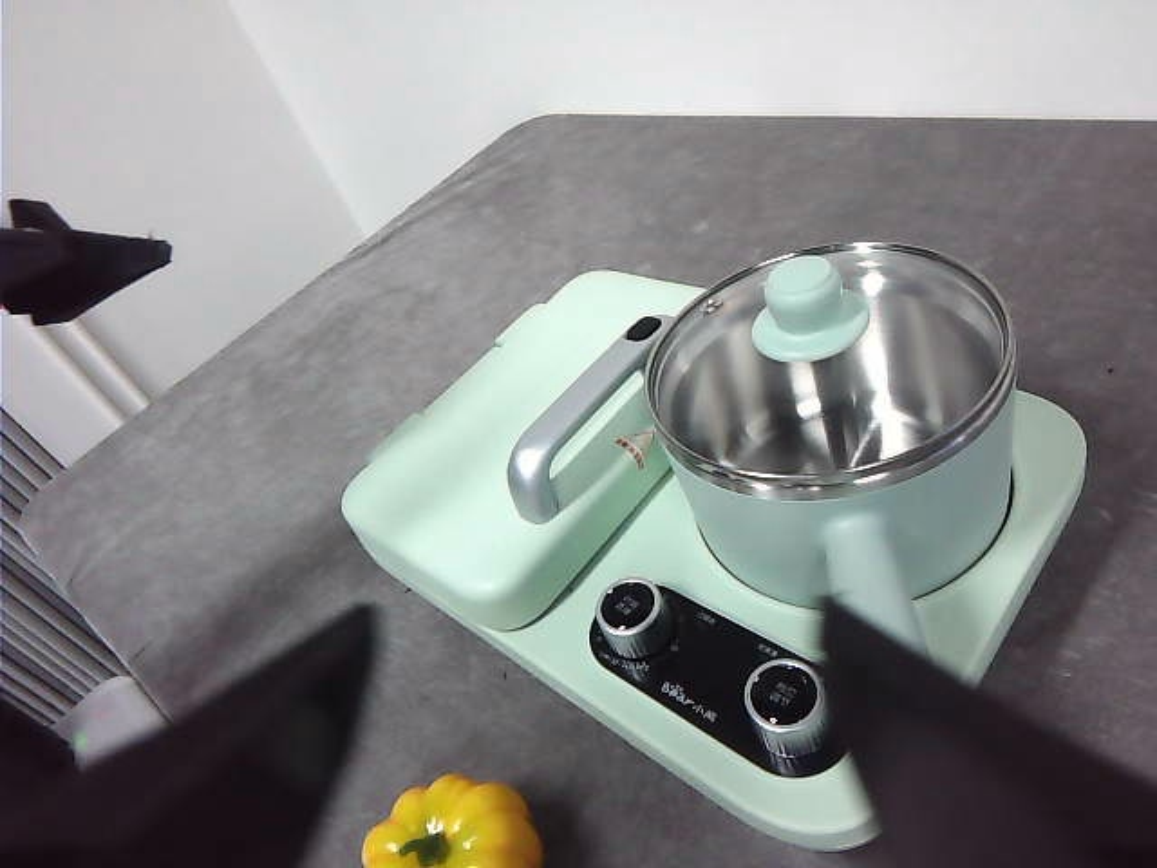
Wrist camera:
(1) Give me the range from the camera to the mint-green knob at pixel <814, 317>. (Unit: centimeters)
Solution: 33.2 centimeters
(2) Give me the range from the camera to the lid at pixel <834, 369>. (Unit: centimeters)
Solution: 34.7 centimeters
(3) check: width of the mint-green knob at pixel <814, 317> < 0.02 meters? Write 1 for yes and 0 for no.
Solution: 0
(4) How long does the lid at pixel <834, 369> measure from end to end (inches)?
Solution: 5.9 inches
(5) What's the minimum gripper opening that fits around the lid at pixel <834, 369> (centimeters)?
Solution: 10.4 centimeters
